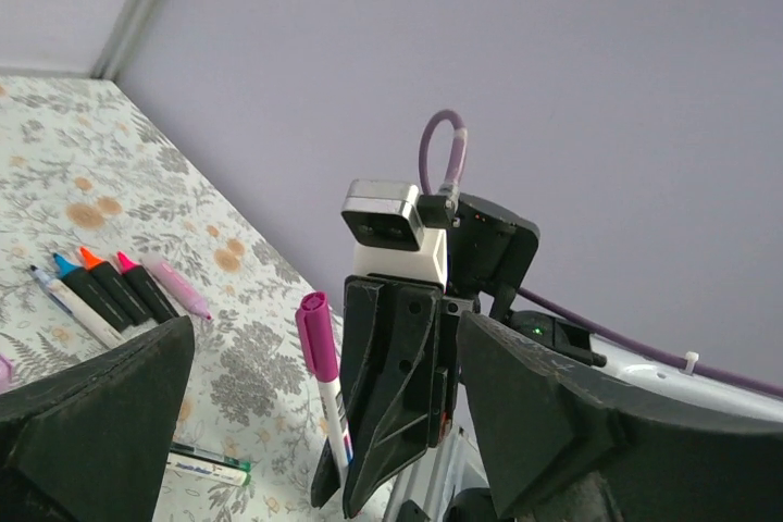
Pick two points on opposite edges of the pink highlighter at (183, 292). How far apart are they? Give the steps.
Actual size ≈ 10.5 cm
Endpoints: (145, 254), (211, 319)
Size in the image = √((211 − 145)² + (319 − 254)²) = 93 px
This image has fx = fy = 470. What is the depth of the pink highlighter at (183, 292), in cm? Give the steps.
Depth = focal length × actual size / size in the image = 470 × 10.5 / 93 = 53.1 cm
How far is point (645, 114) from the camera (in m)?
0.534
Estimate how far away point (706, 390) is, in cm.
29.7
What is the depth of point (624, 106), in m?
0.539
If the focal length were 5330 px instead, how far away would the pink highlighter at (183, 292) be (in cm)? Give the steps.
Depth = focal length × actual size / size in the image = 5330 × 10.5 / 93 = 601.8 cm
